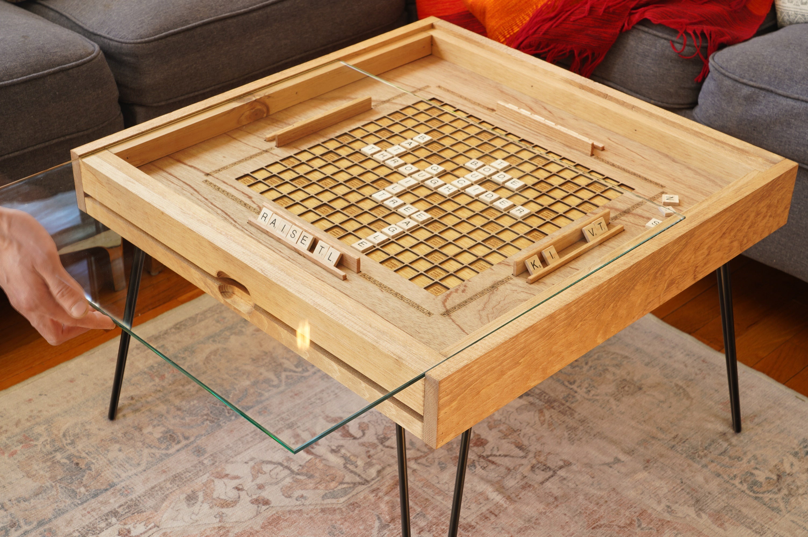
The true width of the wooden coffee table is 0.61 metres.
